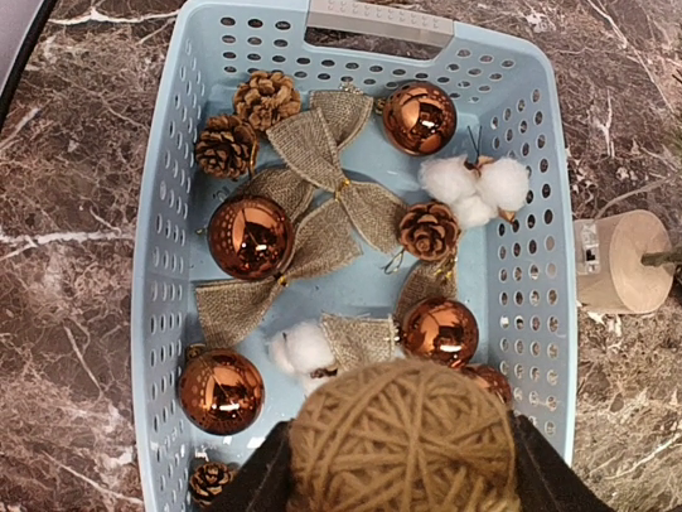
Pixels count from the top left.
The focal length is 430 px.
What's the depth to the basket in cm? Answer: 25.5
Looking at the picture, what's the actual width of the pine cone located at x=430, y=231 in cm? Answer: 3.6
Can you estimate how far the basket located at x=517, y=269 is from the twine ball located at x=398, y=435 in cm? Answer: 20.0
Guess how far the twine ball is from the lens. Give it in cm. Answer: 7.0
